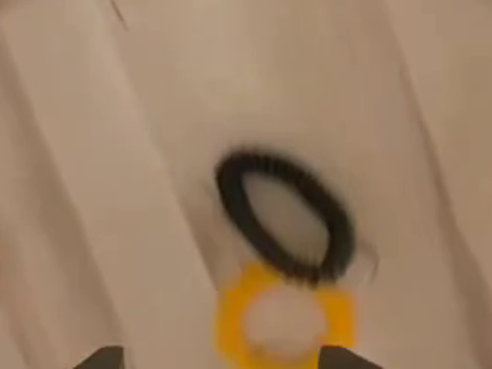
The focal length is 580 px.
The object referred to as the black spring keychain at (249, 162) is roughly 6.1 centimeters long.
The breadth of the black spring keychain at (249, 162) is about 3.4 centimeters.
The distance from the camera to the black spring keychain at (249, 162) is 21.2 centimeters.
